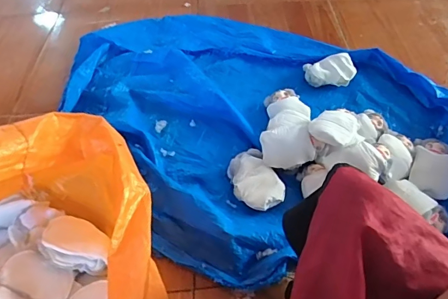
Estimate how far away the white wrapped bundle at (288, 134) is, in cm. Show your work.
Endpoints: (287, 88), (287, 170)
Actual size ≈ 24.6 cm
Size in the image = 170 − 88 = 82 px
Focal length ≈ 380 px
Depth = focal length × actual size ÷ size in the image = 380 × 24.6 ÷ 82 = 114.0 cm
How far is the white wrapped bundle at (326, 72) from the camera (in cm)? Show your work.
Endpoints: (305, 79), (355, 66)
Actual size ≈ 18.6 cm
Size in the image = √((355 − 305)² + (79 − 66)²) = 52 px
Depth = focal length × actual size ÷ size in the image = 380 × 18.6 ÷ 52 = 135.9 cm
